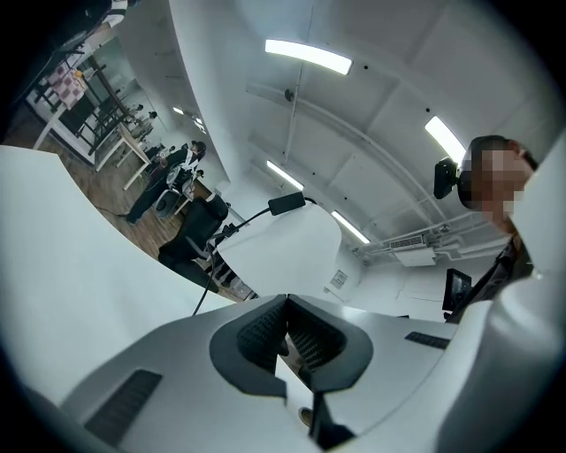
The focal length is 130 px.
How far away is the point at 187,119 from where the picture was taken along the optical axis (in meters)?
3.941

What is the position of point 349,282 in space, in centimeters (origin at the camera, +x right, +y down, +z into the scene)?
(212.1, 180.8, 399.5)

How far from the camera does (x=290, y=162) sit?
3.569m

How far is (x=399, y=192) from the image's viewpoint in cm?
212.3

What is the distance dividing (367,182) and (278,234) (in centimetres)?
310.7

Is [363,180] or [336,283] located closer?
[363,180]

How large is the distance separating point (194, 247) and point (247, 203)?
3.786 meters

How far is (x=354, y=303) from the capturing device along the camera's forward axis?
3.488 metres

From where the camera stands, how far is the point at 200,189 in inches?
166.26

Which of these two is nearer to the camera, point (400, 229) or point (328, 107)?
point (328, 107)

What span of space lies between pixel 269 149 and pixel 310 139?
1454 mm

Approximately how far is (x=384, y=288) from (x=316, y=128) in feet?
13.877

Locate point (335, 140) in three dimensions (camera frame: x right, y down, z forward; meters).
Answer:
(1.003, -1.764, 2.307)

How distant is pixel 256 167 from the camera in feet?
15.277

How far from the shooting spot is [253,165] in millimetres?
4641

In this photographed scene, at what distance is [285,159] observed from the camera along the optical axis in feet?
11.232

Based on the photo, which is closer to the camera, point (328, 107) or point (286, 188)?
point (328, 107)

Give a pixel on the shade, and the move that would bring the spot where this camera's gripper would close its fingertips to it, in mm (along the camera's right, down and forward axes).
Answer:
[284, 251], offset (-10, -21, 70)
